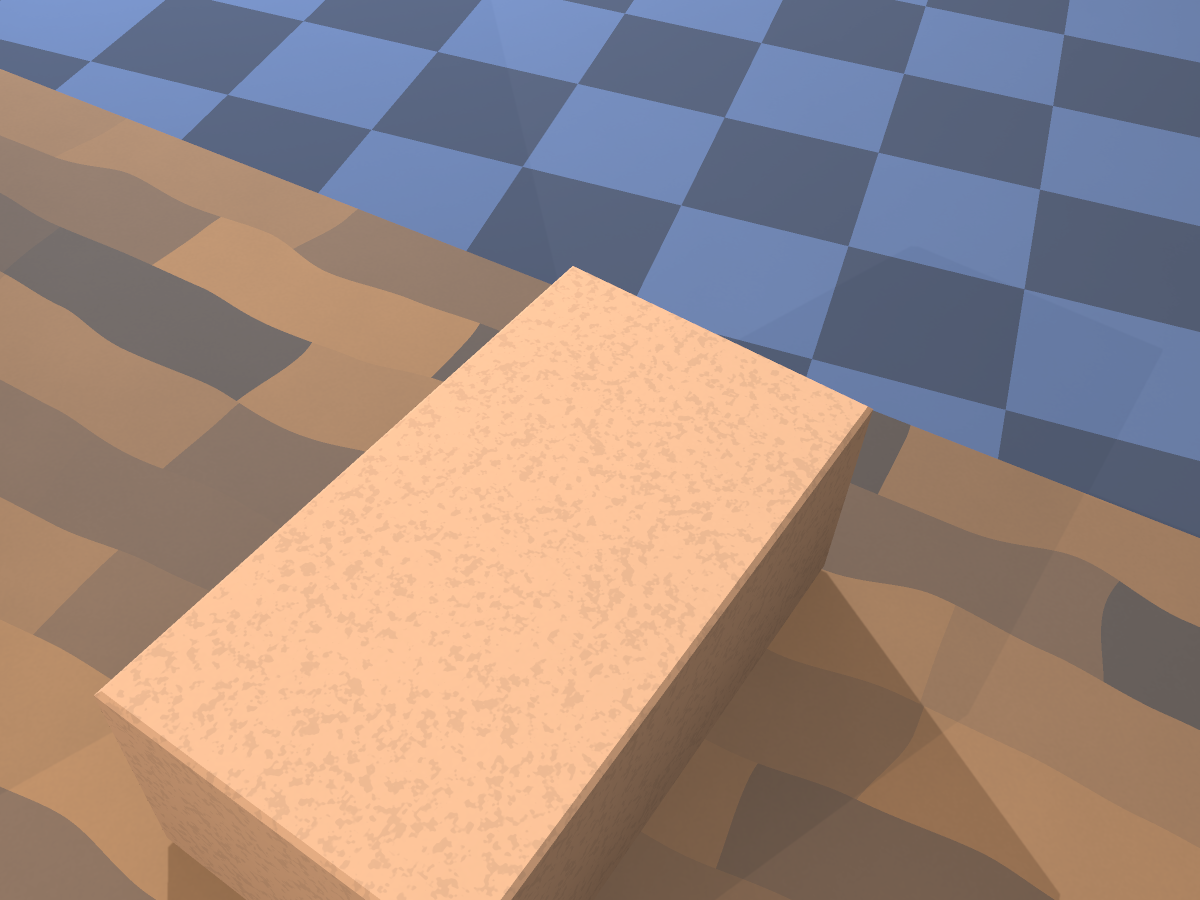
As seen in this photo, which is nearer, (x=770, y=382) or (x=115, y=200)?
(x=770, y=382)

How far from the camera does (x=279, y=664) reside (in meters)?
0.156

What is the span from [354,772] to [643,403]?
0.074m

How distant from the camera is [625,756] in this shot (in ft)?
0.507

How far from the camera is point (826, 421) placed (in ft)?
0.623

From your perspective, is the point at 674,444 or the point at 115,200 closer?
the point at 674,444

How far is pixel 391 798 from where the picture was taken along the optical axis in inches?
5.69

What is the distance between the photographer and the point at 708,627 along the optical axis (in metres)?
0.163

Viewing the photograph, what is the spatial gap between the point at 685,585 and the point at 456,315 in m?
0.119

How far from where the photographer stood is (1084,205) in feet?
1.008

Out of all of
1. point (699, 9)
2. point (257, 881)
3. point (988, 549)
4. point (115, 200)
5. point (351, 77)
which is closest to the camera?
point (257, 881)

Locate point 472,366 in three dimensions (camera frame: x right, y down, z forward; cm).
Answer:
(-2.1, -1.3, 19.4)

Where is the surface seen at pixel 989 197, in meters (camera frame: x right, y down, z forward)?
(0.100, -0.065, 0.308)

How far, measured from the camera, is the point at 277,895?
0.536 ft

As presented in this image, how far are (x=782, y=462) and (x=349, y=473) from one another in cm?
6.5

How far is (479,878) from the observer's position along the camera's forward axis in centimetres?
13.8

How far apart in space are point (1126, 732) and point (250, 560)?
0.147 meters
